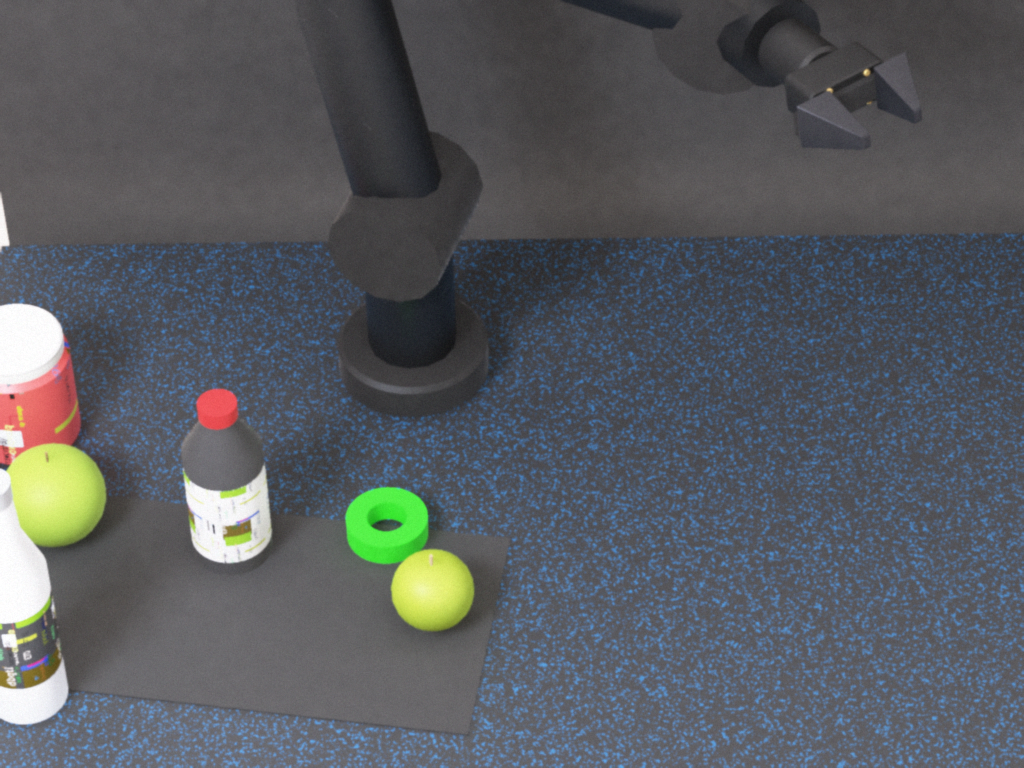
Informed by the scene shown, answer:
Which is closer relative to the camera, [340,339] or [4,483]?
[4,483]

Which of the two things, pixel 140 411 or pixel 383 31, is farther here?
pixel 140 411

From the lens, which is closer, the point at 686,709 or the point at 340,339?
the point at 686,709

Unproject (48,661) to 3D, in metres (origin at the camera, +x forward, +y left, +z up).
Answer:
(2.408, 0.344, -0.206)

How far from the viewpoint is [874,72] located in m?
2.397

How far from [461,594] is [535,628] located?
7.1cm

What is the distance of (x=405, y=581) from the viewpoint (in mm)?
2469

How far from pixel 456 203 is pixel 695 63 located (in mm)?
223

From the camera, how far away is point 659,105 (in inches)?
110.89

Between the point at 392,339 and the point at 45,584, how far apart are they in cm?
41.0

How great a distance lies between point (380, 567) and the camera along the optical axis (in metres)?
2.548

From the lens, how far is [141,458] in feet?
8.660

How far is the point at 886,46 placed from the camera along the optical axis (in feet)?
9.091

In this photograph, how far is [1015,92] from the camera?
2.806 meters

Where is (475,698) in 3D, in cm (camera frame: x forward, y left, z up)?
(245.1, 2.8, -23.7)

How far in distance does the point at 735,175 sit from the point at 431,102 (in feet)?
0.919

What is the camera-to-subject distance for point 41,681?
241.5cm
